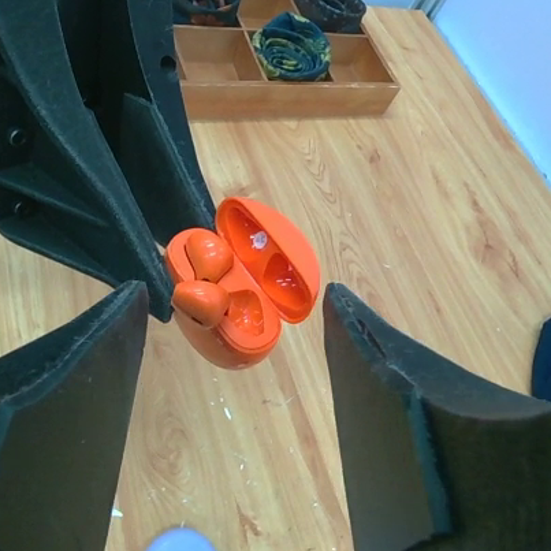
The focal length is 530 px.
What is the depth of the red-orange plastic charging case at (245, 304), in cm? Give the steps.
Physical span ≈ 5.2 cm
Opposite edges: (219, 366), (283, 216)
Span in pixels = sqrt((283 - 219)^2 + (366 - 216)^2) = 163 px
Distance = focal length * physical span / span in pixels = 530 * 5.2 / 163 = 16.9 cm
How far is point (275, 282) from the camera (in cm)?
17.1
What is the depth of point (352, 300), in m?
0.129
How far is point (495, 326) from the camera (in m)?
0.519
